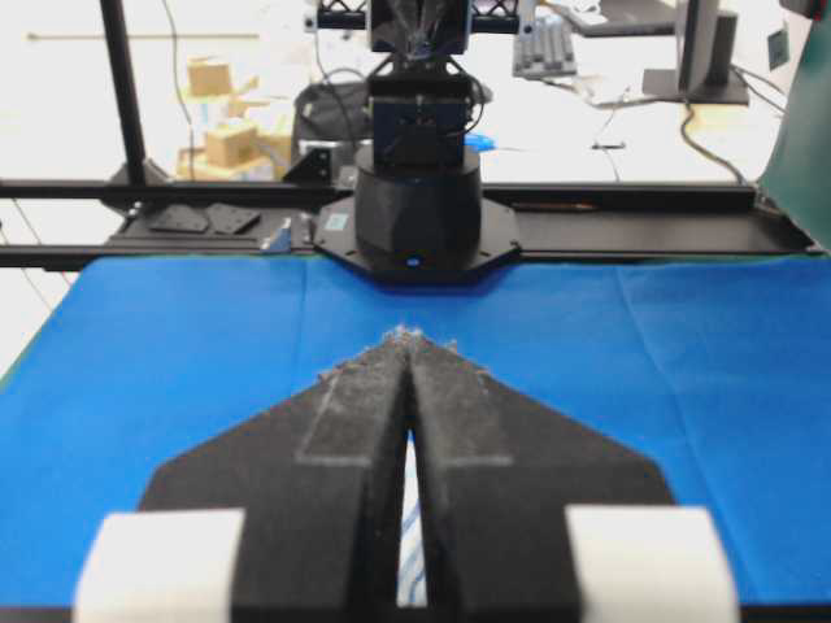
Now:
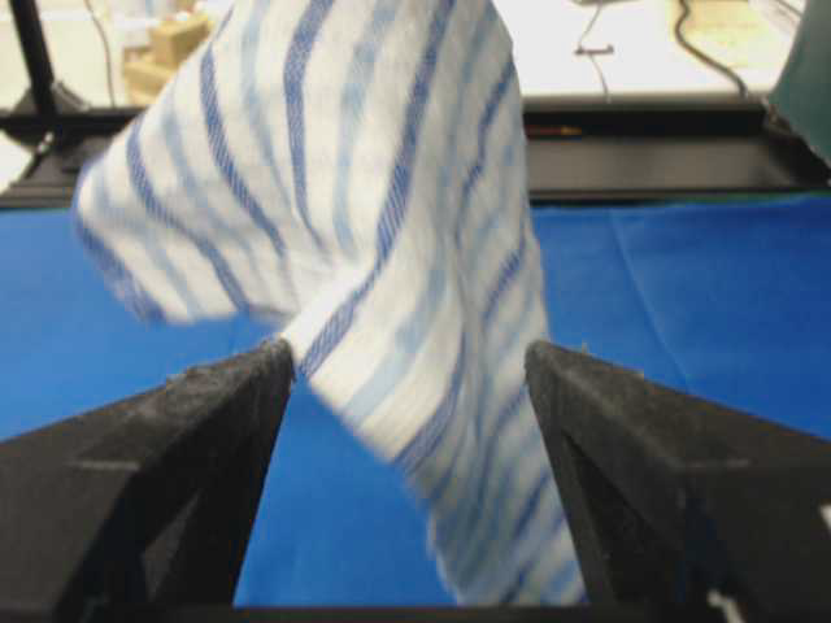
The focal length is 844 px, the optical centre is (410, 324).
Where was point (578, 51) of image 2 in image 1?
[594, 146]
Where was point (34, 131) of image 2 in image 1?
[123, 200]
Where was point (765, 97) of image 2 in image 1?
[755, 182]
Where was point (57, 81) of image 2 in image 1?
[148, 158]
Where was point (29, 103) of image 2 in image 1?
[123, 175]
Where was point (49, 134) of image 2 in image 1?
[138, 202]
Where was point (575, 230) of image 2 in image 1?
[587, 281]
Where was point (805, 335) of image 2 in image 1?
[781, 364]
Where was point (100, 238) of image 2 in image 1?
moved
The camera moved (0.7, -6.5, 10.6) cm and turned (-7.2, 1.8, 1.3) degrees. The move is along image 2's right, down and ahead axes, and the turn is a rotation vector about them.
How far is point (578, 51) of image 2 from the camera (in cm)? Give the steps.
Same point in image 1: (594, 146)
Lens distortion: small
With the camera's turn undone = (594, 146) rotated by (7.2, -1.8, -1.3) degrees = (567, 29)
Disparity in y = 29 − 51 = -22 px
Pixels from centre = 29 − 324 = -295 px
Depth = (focal length × move down − pixels from centre × move ahead) / disparity = (844 × (-6.5) − (-295) × 10.6) / (-22) = (-5486 − (-3127)) / (-22) = -2359 / (-22) = 107.2 cm
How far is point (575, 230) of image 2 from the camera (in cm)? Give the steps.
Same point in image 1: (587, 281)
Lens distortion: small
With the camera's turn undone = (587, 281) rotated by (7.2, -1.8, -1.3) degrees = (560, 170)
Disparity in y = 170 − 230 = -60 px
Pixels from centre = 170 − 324 = -154 px
Depth = (focal length × move down − pixels from centre × move ahead) / disparity = (844 × (-6.5) − (-154) × 10.6) / (-60) = (-5486 − (-1632.4)) / (-60) = -3853.6 / (-60) = 64.2 cm
